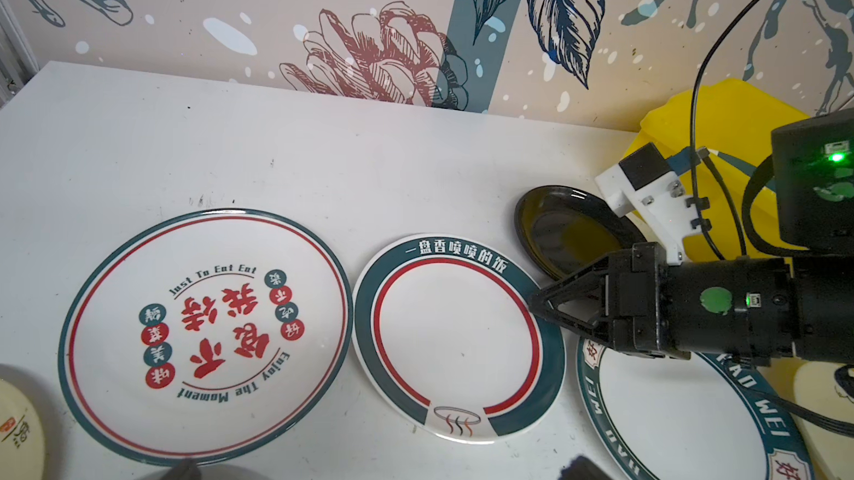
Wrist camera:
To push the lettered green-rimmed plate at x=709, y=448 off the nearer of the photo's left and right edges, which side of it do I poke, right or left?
left
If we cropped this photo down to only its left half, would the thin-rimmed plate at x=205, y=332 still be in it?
yes
